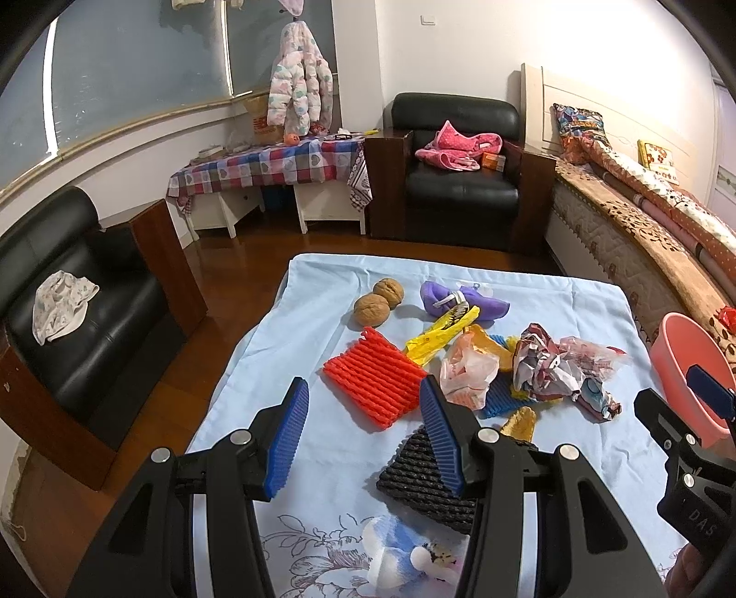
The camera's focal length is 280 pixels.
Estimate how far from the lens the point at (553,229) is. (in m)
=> I'd say 1.127 meters.
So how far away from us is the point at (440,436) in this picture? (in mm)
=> Estimated at 88 millimeters.
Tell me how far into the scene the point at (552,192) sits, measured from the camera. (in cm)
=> Around 108.1 centimeters.
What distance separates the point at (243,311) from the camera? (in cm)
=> About 113.3 centimeters from the camera.
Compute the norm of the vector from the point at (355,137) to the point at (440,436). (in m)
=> My estimate is 1.512 meters.
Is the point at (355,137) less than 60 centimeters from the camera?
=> no
